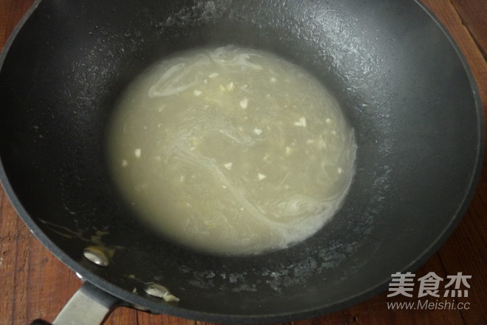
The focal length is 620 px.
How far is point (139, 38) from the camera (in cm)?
46.3
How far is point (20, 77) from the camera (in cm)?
37.7
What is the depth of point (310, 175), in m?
0.435
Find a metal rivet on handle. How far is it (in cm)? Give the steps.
Pixel: (159, 292)
Endpoints: (144, 286), (178, 300)
Apparent size = sqrt((178 - 144)^2 + (300 - 286)^2) = 37 px
Actual size: about 2.0 cm
Depth = focal length * actual size / apparent size = 620 * 2.0 / 37 = 33.5 cm
